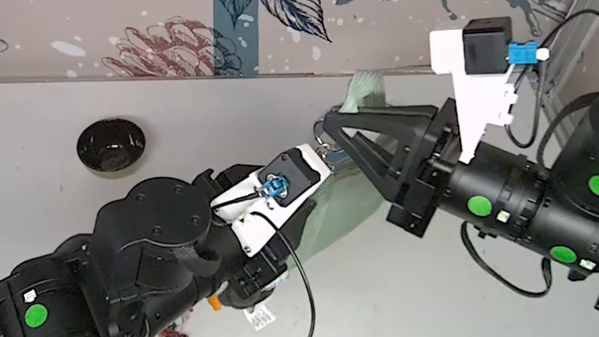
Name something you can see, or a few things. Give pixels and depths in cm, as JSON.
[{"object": "black bowl", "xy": [103, 142], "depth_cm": 107.6}]
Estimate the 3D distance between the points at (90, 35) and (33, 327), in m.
0.862
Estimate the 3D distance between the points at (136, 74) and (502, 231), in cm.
91.1
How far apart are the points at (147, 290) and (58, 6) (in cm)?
83.4
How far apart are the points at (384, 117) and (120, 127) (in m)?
0.680
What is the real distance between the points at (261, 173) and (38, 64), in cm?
89.6
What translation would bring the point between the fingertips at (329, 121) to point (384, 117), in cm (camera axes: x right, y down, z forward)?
3.5, -0.2, -2.8
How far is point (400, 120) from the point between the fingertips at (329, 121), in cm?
5.9
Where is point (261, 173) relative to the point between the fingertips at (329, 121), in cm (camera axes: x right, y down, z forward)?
-5.6, 3.8, -4.3
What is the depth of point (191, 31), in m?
1.218
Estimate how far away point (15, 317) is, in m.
0.423
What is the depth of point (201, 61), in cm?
126.2
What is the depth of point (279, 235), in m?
0.512
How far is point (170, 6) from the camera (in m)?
1.182
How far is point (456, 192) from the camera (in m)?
0.444
